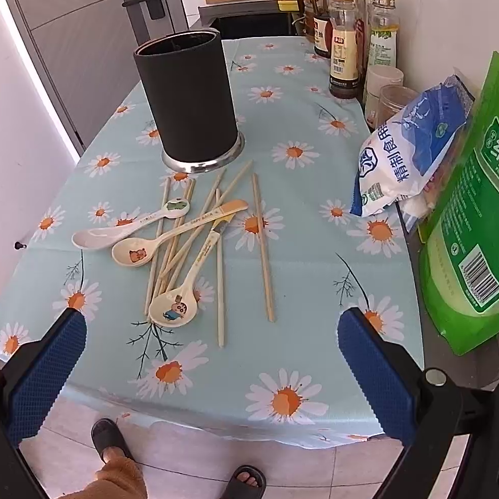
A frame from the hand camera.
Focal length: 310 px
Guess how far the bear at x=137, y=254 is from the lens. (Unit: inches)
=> 13.3 in
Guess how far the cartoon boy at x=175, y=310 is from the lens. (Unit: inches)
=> 11.2 in
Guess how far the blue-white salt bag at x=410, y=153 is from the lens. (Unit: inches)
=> 10.8 in
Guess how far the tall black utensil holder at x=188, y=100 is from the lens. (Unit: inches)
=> 13.4 in
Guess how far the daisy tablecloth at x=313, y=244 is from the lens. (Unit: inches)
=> 12.0 in
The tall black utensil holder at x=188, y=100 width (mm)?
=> 102 mm
